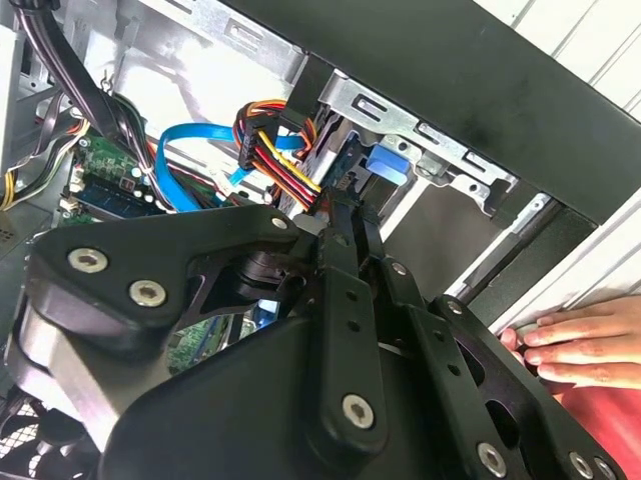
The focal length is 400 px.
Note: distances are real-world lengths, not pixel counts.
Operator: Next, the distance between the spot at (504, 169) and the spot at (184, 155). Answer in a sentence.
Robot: Measured in 3D, the distance from the spot at (504, 169) to the spot at (184, 155) is 252 millimetres.
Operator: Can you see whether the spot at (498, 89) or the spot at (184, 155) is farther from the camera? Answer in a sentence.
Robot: Comparing the spot at (184, 155) and the spot at (498, 89), the more distant object is the spot at (184, 155).
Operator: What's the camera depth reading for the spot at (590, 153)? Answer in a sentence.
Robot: Seen from the camera, the spot at (590, 153) lies at a depth of 141 millimetres.
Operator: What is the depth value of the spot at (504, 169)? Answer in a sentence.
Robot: The spot at (504, 169) appears at a camera distance of 147 millimetres.
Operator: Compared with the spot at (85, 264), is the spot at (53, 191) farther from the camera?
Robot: Yes.
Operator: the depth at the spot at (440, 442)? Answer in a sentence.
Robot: The distance between the lens and the spot at (440, 442) is 72 millimetres.
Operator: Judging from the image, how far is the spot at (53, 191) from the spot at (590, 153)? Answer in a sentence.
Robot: The real-world distance between the spot at (53, 191) and the spot at (590, 153) is approximately 379 millimetres.
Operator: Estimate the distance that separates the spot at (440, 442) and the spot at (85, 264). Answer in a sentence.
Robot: The actual distance between the spot at (440, 442) and the spot at (85, 264) is close to 72 millimetres.
